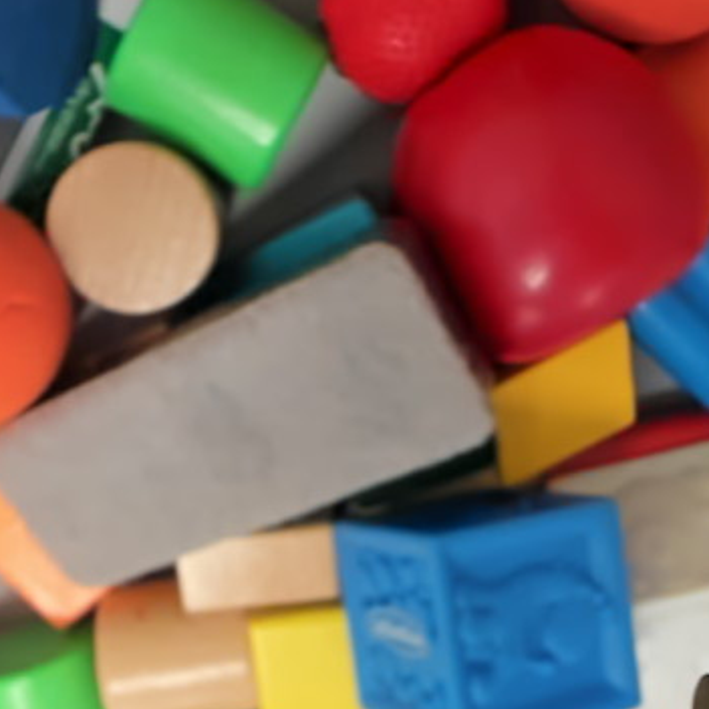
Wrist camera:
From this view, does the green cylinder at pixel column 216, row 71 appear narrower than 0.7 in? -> no
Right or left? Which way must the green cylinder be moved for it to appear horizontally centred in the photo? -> right
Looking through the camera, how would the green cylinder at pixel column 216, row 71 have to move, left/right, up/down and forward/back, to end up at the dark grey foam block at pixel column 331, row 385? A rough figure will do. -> 1 in right, 3 in down and 1 in back
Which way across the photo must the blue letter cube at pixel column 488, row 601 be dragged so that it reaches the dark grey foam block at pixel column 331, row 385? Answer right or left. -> left
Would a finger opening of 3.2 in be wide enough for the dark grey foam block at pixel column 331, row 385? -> yes
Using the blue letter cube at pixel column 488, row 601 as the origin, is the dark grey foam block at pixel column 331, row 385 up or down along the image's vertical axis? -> up
